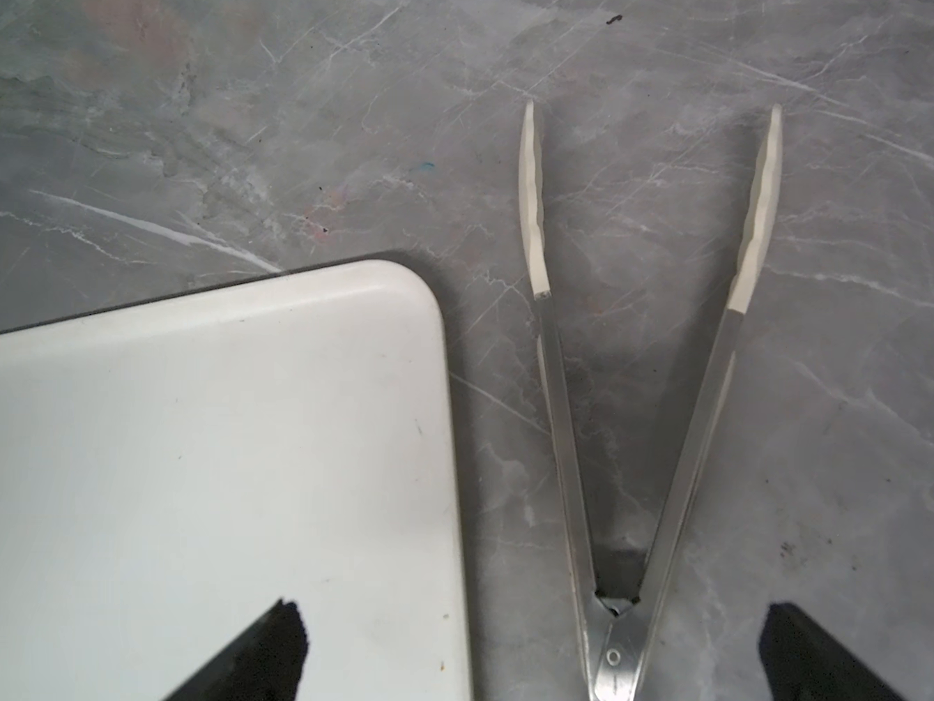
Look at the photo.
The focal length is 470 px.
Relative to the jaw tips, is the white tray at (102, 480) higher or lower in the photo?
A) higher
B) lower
A
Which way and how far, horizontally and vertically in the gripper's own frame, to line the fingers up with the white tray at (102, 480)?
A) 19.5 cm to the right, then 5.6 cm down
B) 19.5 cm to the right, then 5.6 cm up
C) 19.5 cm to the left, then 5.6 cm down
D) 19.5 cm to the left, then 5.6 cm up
C
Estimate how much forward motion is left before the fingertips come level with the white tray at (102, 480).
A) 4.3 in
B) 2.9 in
A
